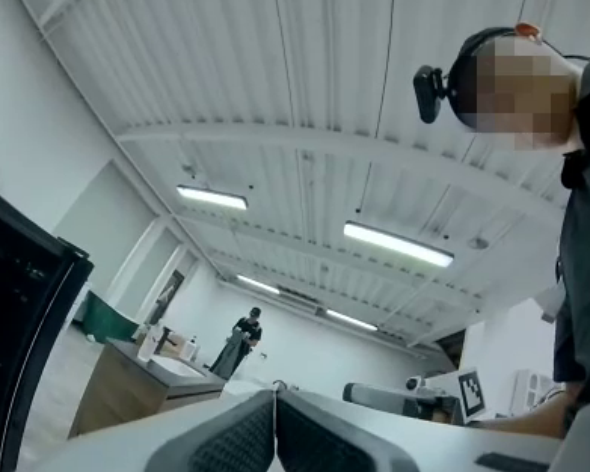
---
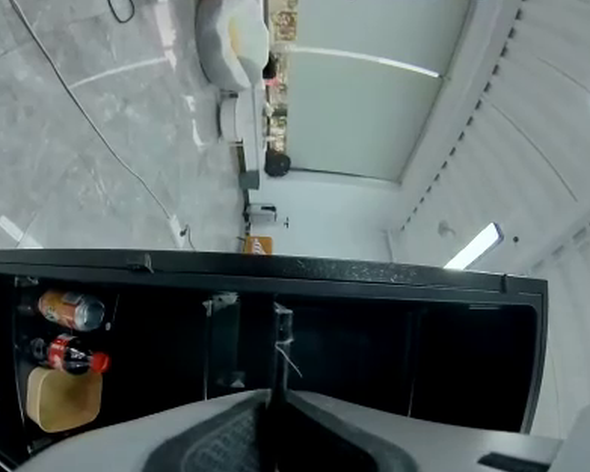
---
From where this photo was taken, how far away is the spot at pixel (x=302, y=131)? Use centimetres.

Approx. 317 cm.

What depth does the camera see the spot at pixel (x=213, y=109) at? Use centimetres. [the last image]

Approx. 197 cm.

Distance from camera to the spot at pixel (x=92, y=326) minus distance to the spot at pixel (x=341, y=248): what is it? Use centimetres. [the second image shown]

Approx. -364 cm.

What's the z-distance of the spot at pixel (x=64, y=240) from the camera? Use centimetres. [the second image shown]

Approx. 51 cm.

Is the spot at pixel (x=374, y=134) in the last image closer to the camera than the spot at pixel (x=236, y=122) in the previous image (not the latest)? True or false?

False.

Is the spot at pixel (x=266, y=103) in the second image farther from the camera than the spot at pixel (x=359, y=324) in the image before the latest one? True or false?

False.

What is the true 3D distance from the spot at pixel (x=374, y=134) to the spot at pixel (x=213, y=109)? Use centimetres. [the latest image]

Approx. 219 cm.

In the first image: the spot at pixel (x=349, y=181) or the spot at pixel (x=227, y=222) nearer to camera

The spot at pixel (x=349, y=181).

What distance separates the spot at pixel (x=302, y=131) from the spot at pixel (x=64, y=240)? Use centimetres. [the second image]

Approx. 314 cm.

